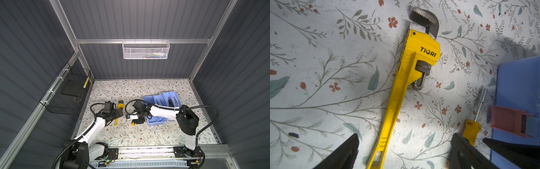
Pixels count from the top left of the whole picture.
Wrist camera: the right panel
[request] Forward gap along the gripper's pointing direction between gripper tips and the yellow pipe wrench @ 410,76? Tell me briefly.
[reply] That'd be 7.2 cm.
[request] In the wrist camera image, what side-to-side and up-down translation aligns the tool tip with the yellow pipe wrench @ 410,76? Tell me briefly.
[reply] The offset is 0.9 cm right and 3.4 cm up.
